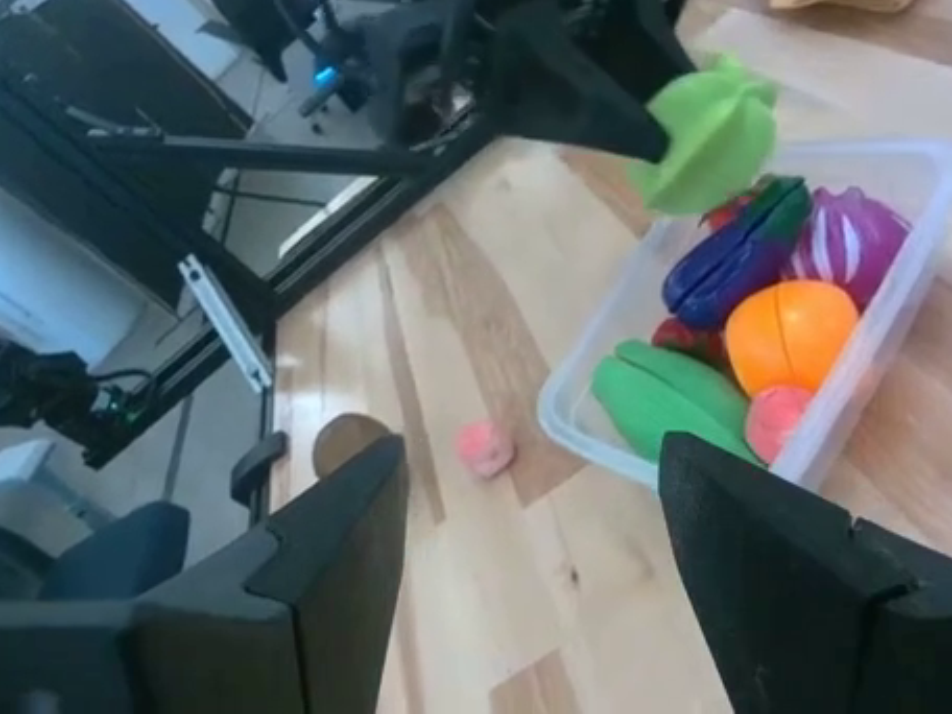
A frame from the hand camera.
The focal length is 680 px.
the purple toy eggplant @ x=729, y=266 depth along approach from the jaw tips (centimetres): 17.6
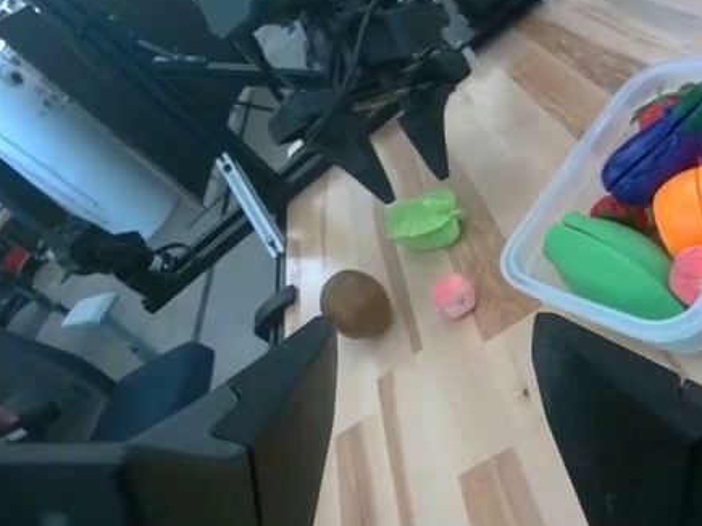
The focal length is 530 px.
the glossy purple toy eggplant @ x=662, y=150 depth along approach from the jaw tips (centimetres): 17.7
